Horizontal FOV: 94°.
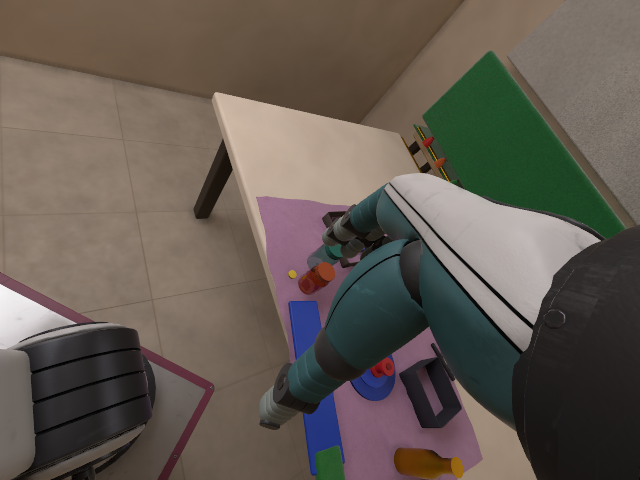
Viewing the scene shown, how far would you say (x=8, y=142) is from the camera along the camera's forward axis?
1285 mm

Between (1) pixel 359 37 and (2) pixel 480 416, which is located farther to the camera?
(1) pixel 359 37

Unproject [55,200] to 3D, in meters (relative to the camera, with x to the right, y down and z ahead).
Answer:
(-1.144, -0.171, 1.280)

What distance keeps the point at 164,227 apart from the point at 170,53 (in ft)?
3.400

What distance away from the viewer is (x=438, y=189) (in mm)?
102

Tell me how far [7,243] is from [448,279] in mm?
1618

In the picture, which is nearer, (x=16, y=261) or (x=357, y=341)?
(x=357, y=341)

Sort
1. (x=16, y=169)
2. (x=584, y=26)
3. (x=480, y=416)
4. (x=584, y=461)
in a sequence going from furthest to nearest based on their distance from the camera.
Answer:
(x=584, y=26) → (x=16, y=169) → (x=480, y=416) → (x=584, y=461)

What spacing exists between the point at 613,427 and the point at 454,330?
32mm

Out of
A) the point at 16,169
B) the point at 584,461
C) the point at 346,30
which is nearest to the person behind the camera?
the point at 584,461

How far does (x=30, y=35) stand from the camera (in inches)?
55.39

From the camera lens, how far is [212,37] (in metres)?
1.702

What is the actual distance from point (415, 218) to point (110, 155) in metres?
1.830

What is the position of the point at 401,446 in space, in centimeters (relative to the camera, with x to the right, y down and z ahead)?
(22.5, 57.0, 81.8)

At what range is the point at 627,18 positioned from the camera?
1.441 meters

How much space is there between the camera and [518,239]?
2.43 inches

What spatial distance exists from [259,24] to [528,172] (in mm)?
1648

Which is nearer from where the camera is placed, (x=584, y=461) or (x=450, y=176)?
(x=584, y=461)

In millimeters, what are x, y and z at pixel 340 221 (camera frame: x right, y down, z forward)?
(13, -12, 188)

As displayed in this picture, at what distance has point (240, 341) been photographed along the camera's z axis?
1.426 m

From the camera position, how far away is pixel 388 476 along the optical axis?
2.486ft

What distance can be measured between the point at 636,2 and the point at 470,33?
847 millimetres

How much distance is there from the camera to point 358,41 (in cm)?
206.4
